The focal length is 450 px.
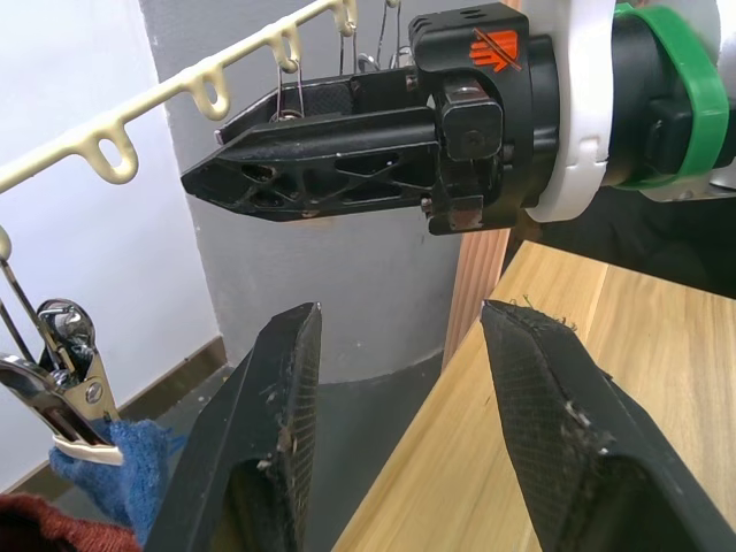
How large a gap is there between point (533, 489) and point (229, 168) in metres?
0.103

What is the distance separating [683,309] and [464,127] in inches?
16.80

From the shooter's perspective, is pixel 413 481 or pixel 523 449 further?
pixel 413 481

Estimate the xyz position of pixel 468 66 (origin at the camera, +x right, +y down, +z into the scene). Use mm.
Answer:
(27, -52, 113)

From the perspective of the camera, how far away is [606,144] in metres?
0.116

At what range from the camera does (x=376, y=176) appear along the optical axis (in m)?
0.121

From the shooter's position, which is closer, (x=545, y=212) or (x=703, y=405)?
(x=545, y=212)

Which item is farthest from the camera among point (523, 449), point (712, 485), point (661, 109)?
point (712, 485)

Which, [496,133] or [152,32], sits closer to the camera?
[496,133]

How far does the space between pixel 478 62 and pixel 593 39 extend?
0.091ft

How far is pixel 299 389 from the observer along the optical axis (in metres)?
0.070

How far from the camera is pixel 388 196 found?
12.9 cm

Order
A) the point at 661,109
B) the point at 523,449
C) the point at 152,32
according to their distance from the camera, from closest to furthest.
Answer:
the point at 523,449 → the point at 661,109 → the point at 152,32

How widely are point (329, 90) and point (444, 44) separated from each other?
0.044m

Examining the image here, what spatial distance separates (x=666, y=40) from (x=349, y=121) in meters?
0.083

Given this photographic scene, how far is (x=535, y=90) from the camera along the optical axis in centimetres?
11.3

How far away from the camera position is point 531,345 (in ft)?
0.250

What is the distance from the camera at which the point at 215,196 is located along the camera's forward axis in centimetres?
13.1

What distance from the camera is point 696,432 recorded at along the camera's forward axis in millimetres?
319

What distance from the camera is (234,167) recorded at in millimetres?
122

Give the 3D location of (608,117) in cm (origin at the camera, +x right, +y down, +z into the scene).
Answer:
(6.3, -3.9, 11.3)

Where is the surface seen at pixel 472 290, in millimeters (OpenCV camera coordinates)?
(123, 19, 494)

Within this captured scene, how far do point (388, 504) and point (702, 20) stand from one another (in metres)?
0.288
